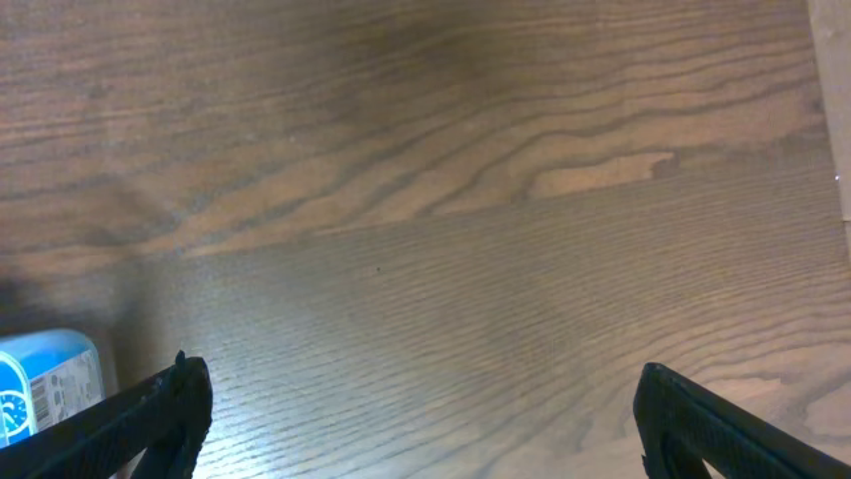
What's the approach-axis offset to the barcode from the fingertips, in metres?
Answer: 0.076
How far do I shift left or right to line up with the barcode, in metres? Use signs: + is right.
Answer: -0.174
